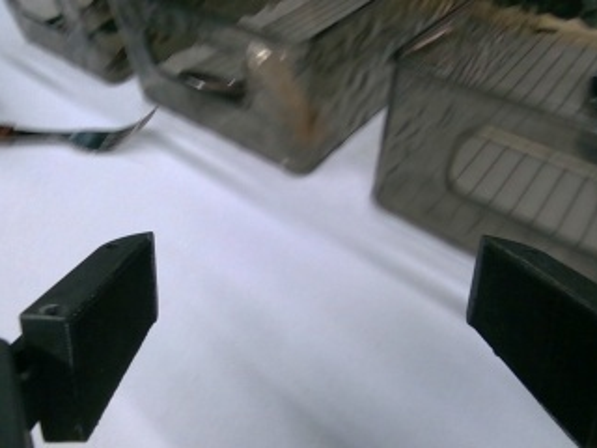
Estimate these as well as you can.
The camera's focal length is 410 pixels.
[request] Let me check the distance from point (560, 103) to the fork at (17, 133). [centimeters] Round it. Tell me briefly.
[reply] I get 35 cm.
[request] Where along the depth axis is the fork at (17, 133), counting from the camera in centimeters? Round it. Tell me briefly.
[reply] It's about 26 cm away.
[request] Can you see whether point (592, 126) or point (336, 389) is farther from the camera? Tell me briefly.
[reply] It would be point (336, 389).
